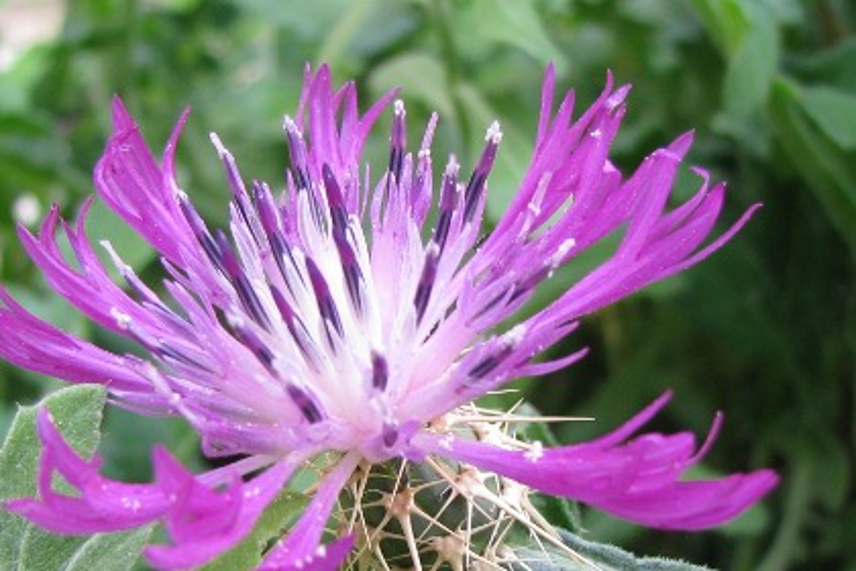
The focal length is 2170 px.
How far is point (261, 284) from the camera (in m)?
0.165
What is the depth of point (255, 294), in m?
0.163
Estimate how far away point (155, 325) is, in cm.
16.3
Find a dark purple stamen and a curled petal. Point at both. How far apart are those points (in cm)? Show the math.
Dark purple stamen: at (239, 280), depth: about 16.4 cm
Curled petal: at (622, 476), depth: about 14.2 cm
Difference in the image plane: about 3.0 cm
Depth difference = 16.4 - 14.2 = 2.2 cm
Distance = sqrt(difference in the image plane^2 + depth difference^2) = sqrt(3.0^2 + 2.2^2) = 3.7 cm
